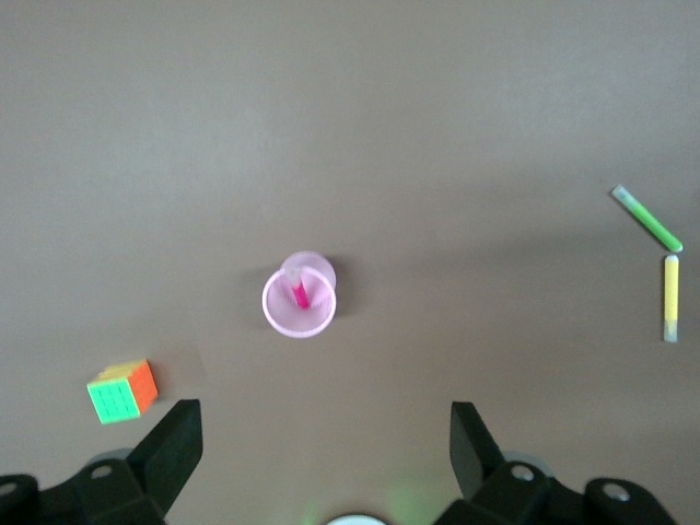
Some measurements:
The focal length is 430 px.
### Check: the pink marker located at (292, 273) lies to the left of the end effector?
Yes

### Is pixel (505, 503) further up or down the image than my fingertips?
In the image, pixel (505, 503) appears further down.

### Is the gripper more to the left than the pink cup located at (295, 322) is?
No

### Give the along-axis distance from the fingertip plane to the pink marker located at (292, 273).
About 34.3 cm.

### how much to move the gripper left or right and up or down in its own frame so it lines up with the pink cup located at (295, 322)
The gripper should go 6.7 cm left and 4.6 cm down.

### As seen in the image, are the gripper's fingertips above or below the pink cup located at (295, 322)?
In the image, the gripper's fingertips are below the pink cup located at (295, 322).

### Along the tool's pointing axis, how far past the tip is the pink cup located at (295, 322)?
Around 39.8 cm forward.

